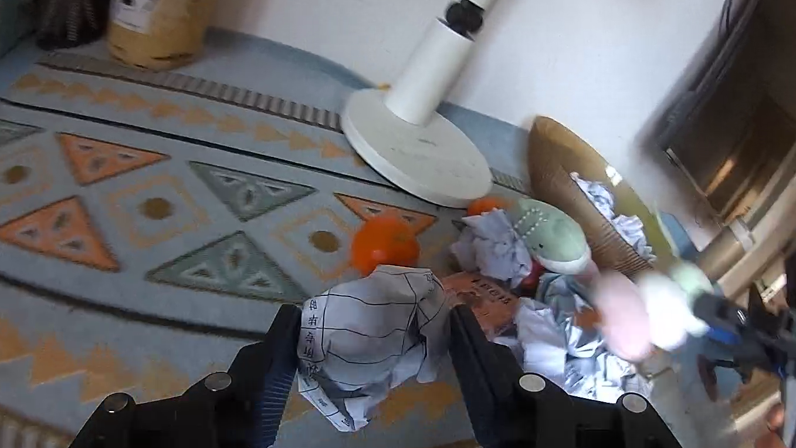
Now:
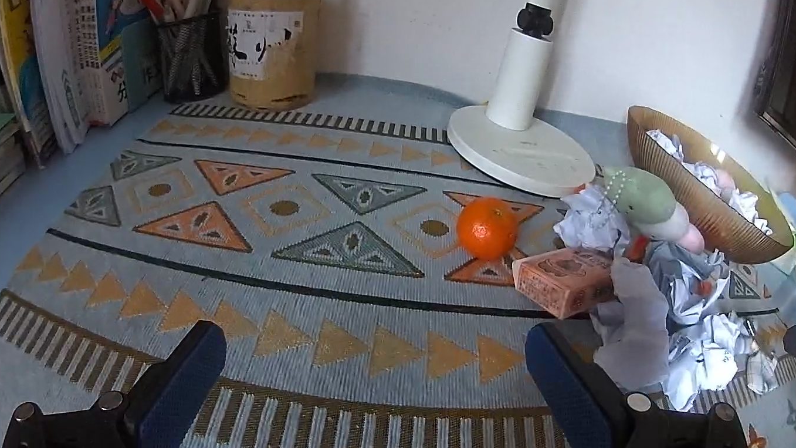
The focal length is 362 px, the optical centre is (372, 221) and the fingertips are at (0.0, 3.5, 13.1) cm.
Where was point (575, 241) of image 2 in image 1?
[472, 265]
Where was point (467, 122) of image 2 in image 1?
[365, 111]
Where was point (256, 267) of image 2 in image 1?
[126, 293]
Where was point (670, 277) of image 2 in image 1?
[567, 314]
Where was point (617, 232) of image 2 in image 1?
[520, 265]
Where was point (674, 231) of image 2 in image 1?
[575, 267]
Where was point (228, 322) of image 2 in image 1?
[105, 374]
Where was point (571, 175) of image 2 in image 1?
[466, 184]
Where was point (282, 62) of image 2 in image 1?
[173, 15]
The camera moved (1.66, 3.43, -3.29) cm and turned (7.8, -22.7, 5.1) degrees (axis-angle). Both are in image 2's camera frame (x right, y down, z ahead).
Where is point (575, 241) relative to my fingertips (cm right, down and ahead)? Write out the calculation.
Same point in image 1: (472, 265)
Lens distortion: too large to triangulate
Depth ≈ 21.3 cm
Right of the camera ≈ 13.5 cm
Down from the camera ≈ 1.3 cm
From the fingertips = (right, down, depth) - fingertips = (13.5, 1.3, 21.3) - (0.0, 3.5, 13.1) = (13.5, -2.2, 8.2) cm
Between the fingers? no
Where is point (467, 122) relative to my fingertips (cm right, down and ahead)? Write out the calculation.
Same point in image 1: (365, 111)
Lens distortion: too large to triangulate
Depth ≈ 33.3 cm
Right of the camera ≈ 9.2 cm
Down from the camera ≈ -9.6 cm
From the fingertips = (right, down, depth) - fingertips = (9.2, -9.6, 33.3) - (0.0, 3.5, 13.1) = (9.2, -13.1, 20.2) cm
Between the fingers? no
